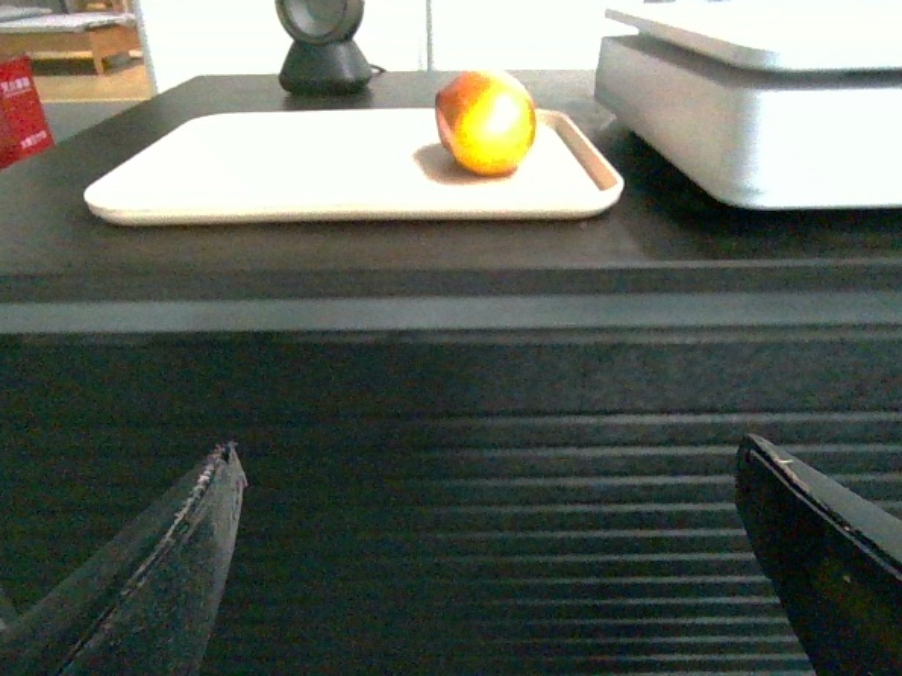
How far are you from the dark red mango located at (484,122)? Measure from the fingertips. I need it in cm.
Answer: 30.3
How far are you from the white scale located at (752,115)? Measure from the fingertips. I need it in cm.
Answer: 25.4
